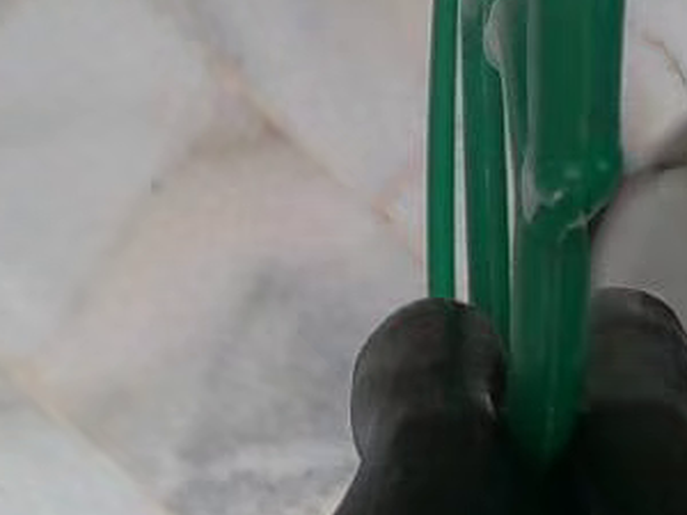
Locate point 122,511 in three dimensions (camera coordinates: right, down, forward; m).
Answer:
(-0.148, 0.173, 0.634)

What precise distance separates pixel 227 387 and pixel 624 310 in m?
0.547

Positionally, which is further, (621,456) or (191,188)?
(191,188)

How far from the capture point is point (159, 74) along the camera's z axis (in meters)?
0.594

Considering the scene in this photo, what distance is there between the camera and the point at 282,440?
617 mm

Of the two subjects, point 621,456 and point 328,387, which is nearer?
point 621,456

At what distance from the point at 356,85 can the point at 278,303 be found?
0.147 metres

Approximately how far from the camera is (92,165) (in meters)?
0.605

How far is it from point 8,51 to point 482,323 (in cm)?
57.9

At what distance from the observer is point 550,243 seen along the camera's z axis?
0.070 m

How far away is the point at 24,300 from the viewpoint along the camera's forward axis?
24.43 inches

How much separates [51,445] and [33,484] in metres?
0.031

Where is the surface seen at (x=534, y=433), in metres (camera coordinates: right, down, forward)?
(0.015, 0.014, 0.073)

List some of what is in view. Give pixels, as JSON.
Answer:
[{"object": "green wire hanger", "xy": [564, 24]}]

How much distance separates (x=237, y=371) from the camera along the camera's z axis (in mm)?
614

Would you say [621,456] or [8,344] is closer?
[621,456]

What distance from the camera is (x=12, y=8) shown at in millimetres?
602

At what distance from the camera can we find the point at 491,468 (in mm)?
68
